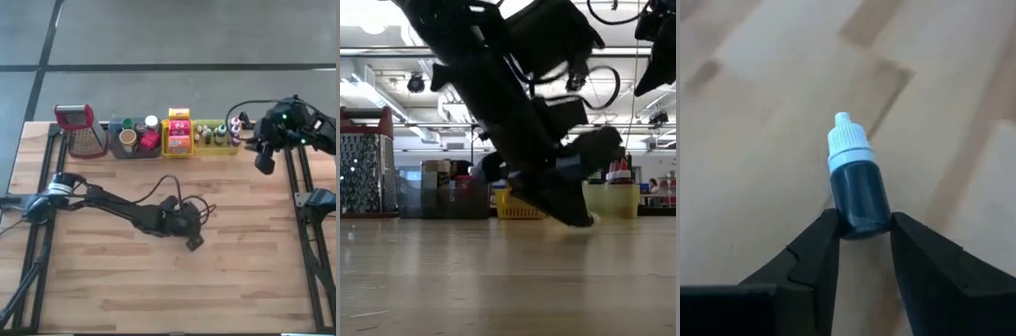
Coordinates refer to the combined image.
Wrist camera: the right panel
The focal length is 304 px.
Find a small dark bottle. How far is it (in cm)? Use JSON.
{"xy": [859, 187], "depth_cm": 10.0}
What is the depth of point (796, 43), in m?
0.148
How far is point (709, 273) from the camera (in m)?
0.111
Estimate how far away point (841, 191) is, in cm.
10.1
